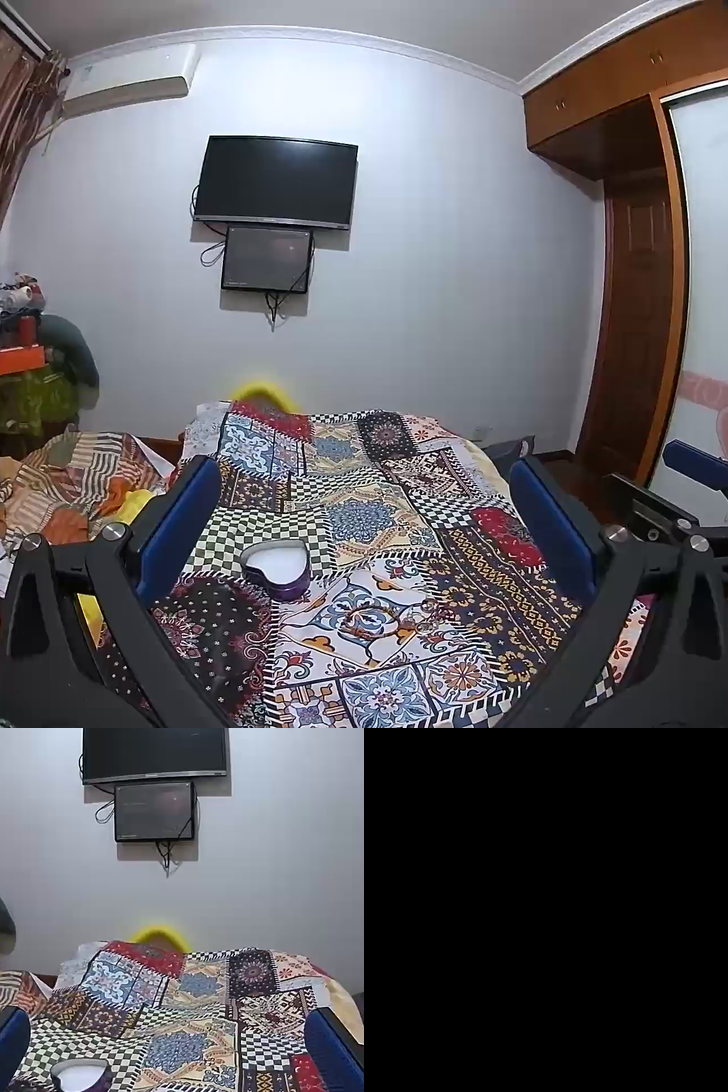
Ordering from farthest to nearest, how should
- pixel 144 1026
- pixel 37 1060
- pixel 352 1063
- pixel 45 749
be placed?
pixel 45 749 → pixel 144 1026 → pixel 37 1060 → pixel 352 1063

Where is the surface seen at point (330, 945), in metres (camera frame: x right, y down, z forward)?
(0.790, 0.182, 1.600)

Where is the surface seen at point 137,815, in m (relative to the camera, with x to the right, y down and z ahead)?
(-0.210, -0.459, 1.516)

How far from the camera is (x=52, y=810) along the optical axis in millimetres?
1629

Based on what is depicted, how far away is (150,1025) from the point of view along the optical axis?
0.693m

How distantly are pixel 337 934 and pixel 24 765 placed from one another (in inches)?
77.76

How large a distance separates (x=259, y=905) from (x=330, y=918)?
15.51 inches

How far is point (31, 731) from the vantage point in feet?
5.078

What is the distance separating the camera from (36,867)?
5.570 feet

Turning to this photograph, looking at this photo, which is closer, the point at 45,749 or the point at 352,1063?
the point at 352,1063

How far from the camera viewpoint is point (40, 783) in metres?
1.603

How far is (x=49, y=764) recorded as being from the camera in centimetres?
157.7

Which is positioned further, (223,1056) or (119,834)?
(119,834)

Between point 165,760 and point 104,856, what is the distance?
0.579 meters

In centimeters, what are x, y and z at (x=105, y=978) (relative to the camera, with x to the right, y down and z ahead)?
(-19.8, 17.6, 81.7)

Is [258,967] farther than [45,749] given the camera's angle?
No

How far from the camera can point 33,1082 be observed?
1.446 ft

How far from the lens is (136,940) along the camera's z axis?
1694mm

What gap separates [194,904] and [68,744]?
3.653ft

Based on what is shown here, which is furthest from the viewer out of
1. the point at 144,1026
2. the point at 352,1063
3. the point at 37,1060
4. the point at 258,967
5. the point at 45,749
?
the point at 45,749

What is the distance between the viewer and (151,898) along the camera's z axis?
166.2cm

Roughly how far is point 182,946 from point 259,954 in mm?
729

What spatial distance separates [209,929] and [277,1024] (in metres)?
1.004
